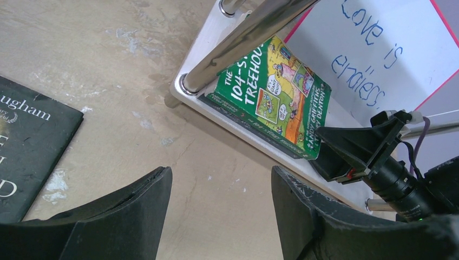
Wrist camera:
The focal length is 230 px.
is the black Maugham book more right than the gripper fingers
no

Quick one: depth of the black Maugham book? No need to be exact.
239 mm

